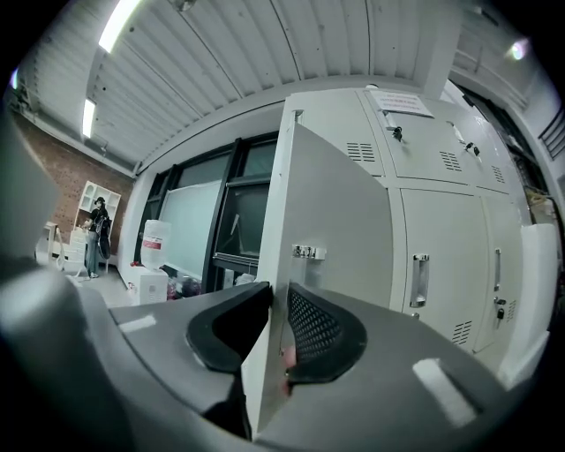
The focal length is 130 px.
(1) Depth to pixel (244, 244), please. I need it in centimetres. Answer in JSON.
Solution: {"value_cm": 135.4}
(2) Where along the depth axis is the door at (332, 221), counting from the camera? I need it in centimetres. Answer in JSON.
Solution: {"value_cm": 13.4}
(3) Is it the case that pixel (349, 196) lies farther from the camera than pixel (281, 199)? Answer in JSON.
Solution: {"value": true}
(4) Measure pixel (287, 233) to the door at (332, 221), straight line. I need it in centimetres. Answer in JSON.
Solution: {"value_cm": 5.3}
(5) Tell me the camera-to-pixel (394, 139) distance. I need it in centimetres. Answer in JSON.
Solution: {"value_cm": 26.8}
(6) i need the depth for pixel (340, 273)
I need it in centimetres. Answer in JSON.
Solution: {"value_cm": 13.2}
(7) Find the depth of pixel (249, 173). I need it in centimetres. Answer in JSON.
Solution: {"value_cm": 155.7}
